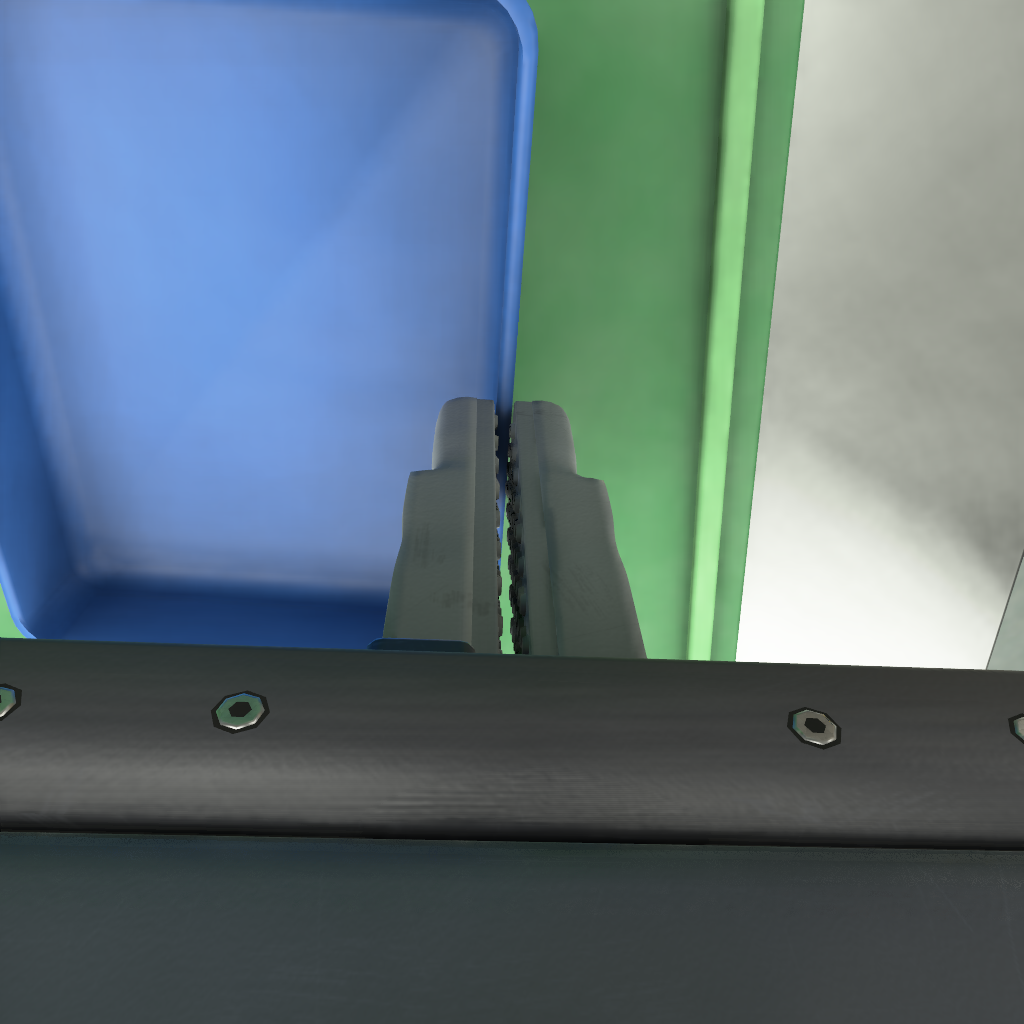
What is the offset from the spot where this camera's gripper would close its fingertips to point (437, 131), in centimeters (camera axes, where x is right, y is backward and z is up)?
(-1.2, 0.9, 5.8)

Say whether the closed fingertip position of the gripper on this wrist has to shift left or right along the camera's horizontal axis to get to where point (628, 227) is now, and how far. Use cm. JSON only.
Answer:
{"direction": "right", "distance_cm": 3.2}

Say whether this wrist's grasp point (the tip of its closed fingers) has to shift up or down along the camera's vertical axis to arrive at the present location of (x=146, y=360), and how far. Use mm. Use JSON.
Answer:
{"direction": "up", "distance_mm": 20}

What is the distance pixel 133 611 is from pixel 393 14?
145mm

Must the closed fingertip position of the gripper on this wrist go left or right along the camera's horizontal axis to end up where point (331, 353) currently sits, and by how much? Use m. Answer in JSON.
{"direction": "left", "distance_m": 0.037}

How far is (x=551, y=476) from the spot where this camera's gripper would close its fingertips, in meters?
0.034

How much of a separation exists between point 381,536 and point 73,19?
0.119m

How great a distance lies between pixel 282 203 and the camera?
6.37 inches

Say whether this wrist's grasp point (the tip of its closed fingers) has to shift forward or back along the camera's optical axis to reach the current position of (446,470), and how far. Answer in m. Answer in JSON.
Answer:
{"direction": "back", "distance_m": 0.032}

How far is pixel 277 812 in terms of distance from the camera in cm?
6.2

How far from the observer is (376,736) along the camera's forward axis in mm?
69

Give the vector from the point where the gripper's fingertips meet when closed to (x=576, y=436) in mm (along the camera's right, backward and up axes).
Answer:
(21, -81, 9)

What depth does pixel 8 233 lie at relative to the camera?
16.5 centimetres

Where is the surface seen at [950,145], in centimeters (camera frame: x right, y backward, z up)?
(11.4, -21.2, 9.5)

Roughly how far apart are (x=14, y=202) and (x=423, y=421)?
0.092 meters

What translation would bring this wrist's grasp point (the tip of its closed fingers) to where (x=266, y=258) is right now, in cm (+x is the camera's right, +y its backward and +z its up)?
(-4.8, -0.4, 3.8)

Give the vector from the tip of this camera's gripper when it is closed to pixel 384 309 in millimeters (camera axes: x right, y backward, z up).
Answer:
(-25, -9, 29)

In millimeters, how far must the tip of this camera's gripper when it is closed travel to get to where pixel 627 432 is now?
89

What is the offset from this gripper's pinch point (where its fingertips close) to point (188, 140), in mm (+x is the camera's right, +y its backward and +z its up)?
(-60, 7, 57)

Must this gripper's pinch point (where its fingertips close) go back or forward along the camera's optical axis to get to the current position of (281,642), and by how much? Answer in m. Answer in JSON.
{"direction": "forward", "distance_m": 0.032}
